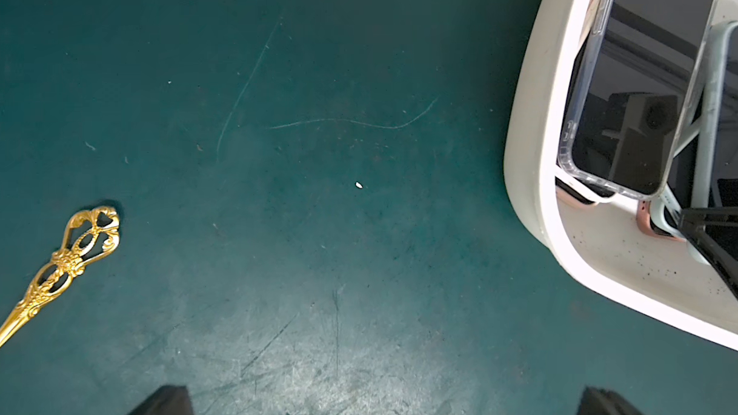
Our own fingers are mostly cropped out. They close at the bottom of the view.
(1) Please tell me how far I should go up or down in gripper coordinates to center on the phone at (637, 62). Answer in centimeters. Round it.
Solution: up 4 centimeters
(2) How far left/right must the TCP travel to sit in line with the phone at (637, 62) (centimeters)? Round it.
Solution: right 16 centimeters
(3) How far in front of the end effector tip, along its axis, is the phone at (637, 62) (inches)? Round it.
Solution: 8 inches
